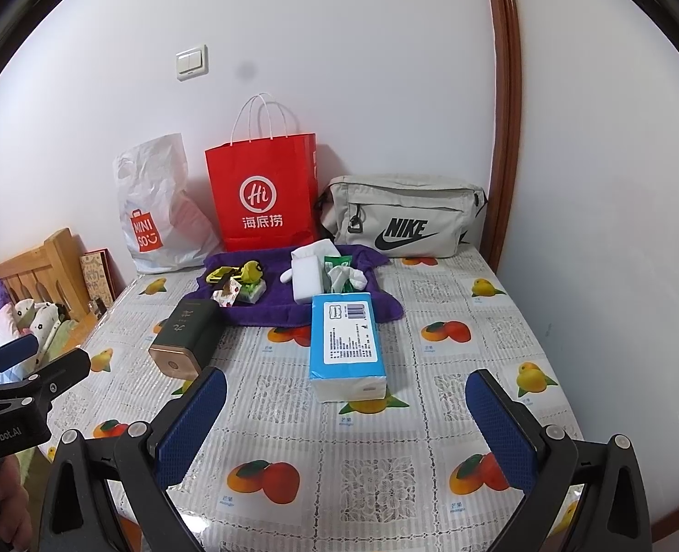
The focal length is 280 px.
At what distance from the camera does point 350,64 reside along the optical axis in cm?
54.0

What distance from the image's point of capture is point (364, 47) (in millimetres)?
514

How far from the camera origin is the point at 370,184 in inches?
22.92

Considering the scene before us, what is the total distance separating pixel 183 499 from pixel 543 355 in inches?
21.83

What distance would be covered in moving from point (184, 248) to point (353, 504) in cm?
60.7

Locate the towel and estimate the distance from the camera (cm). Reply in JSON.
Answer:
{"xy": [278, 311], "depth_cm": 44.3}

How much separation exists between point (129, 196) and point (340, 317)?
0.541m

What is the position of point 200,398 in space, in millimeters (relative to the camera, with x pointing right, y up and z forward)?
(-49, -42, 84)

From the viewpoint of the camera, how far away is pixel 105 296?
30.79 inches

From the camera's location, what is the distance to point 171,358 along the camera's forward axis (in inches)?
13.28

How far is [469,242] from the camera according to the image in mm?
781

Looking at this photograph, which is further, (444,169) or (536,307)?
(444,169)

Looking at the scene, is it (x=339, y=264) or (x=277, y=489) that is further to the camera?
(x=339, y=264)

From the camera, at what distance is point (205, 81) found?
21.11 inches

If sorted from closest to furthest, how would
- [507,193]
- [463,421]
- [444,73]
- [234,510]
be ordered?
[234,510], [463,421], [444,73], [507,193]

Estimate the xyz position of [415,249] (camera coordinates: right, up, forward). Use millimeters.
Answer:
(170, 61, 619)

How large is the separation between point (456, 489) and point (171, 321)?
0.450 metres

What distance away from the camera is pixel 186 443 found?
70 millimetres
